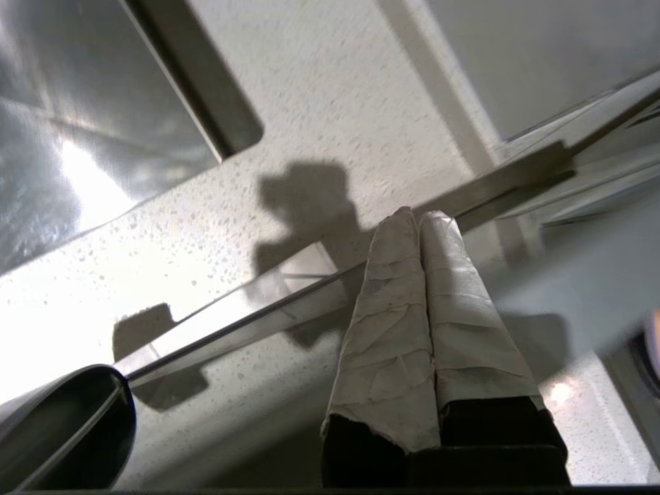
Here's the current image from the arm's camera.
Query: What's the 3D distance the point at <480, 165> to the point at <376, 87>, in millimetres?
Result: 128
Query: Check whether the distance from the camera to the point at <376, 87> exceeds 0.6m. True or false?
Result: False.
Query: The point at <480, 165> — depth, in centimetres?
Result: 44.0
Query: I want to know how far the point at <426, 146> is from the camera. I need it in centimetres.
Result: 42.6
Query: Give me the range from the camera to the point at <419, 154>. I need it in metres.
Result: 0.422
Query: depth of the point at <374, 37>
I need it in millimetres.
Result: 430
